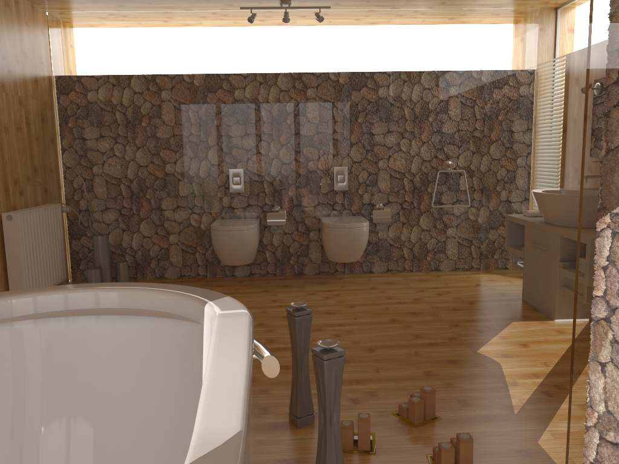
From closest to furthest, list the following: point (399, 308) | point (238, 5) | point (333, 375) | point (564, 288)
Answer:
1. point (333, 375)
2. point (564, 288)
3. point (399, 308)
4. point (238, 5)

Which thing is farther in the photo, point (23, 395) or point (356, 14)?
point (356, 14)

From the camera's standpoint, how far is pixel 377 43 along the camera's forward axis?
4.40 m

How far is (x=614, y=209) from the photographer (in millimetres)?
1421

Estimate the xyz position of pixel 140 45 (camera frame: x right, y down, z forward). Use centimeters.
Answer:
(-136, -151, 433)

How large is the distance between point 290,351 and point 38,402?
1593mm

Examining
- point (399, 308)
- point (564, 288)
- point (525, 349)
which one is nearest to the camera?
point (525, 349)

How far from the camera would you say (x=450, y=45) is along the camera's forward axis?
443 centimetres

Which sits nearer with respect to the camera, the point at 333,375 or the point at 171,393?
the point at 171,393

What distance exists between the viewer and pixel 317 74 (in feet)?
14.5

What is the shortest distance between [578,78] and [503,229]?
1.37 meters

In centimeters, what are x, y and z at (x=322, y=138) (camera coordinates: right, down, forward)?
(11, -79, 449)

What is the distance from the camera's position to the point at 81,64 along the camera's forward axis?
4.33 meters

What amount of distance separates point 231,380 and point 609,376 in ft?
3.55

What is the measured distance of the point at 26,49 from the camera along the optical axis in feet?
12.9

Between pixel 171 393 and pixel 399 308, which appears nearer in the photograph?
pixel 171 393

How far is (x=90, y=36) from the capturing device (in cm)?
430

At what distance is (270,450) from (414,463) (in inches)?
19.9

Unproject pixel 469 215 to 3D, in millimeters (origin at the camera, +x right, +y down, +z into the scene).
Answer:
(1388, -144, 4635)

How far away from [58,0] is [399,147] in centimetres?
285

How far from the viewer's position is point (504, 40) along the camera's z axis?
4439mm

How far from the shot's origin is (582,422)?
5.26 feet

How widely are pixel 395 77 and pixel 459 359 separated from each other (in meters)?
2.59
